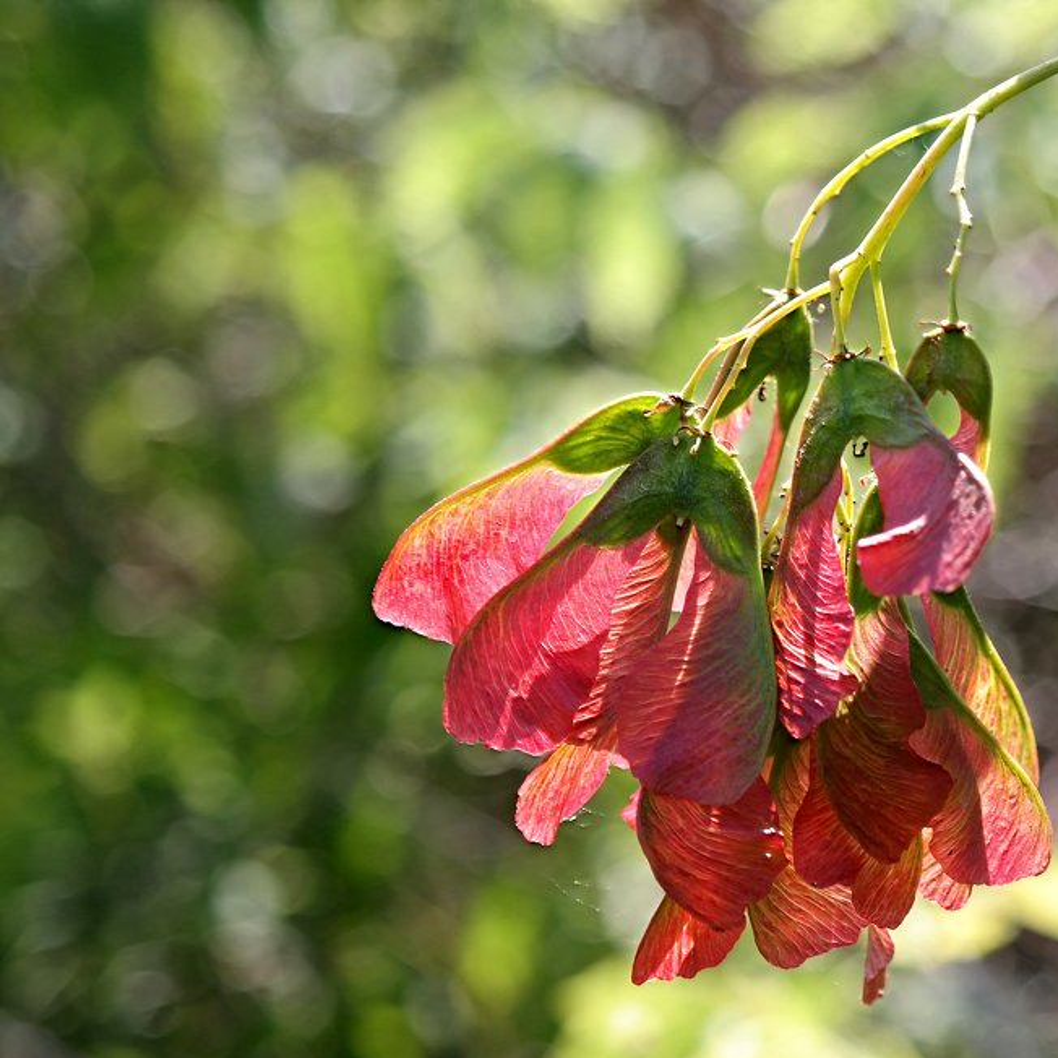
The camera is separated from the surface at x=933, y=549 by 17.8 centimeters.
distance from the thin green stem at x=963, y=215 to the surface at x=933, y=549 is roughly 3.8 centimeters
The distance from the surface at x=635, y=520 to the surface at x=489, y=708 is 1.8 centimeters.
From where the picture was taken, the thin green stem at x=963, y=215 is about 20.4 centimeters away.
Seen from the camera, the surface at x=489, y=708 lies at a depth of 19.6 centimeters.
